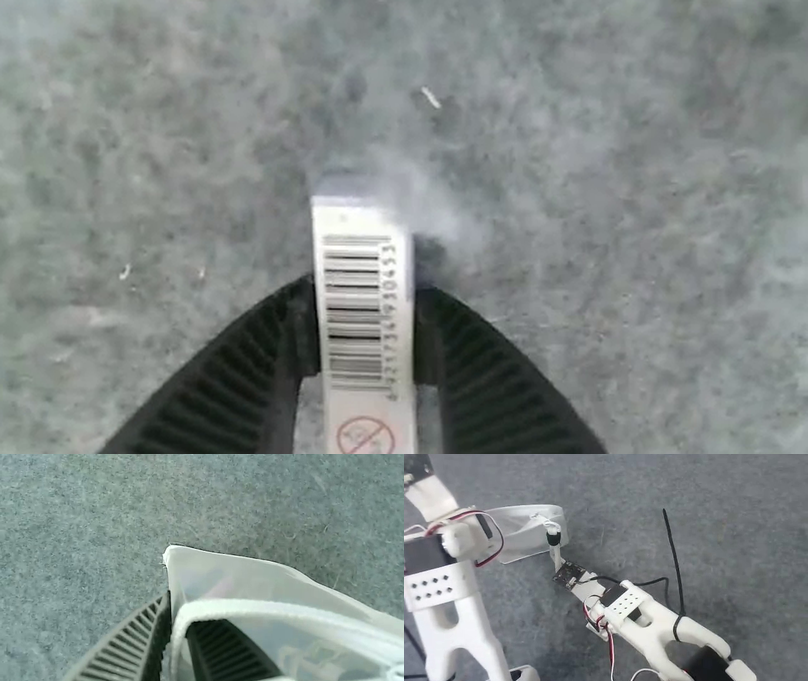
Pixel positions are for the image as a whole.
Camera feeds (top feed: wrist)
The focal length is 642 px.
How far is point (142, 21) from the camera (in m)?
0.109
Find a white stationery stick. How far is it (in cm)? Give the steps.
Location: (359, 346)
Opposite edges: (319, 356), (412, 352)
Size in pixels = √((412 − 319)² + (356 − 352)²) = 93 px
Physical size ≈ 1.7 cm
Depth = focal length × physical size / size in pixels = 642 × 1.7 / 93 = 11.7 cm
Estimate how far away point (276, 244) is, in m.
0.123
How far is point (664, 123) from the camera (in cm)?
11.6
